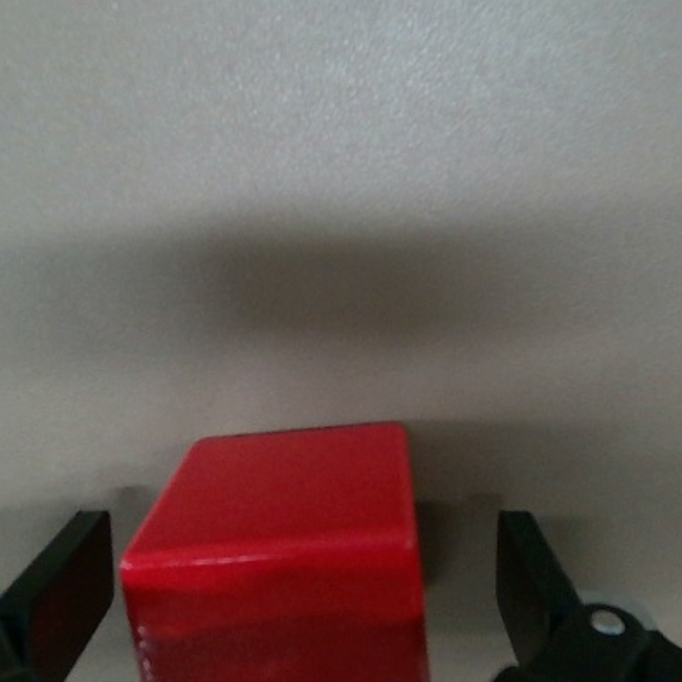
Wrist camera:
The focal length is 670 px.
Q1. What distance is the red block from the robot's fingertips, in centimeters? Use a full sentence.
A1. The distance from the fingertips to the red block is 5.8 cm.

